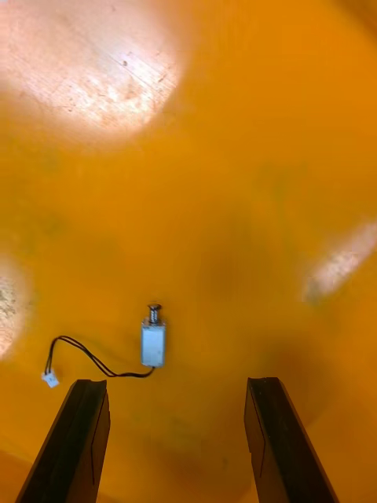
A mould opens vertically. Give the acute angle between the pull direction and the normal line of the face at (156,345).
2°
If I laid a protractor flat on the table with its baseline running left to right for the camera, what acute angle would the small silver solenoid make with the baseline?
88°
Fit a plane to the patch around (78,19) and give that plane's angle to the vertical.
90°
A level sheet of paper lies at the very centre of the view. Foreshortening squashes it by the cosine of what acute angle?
18°
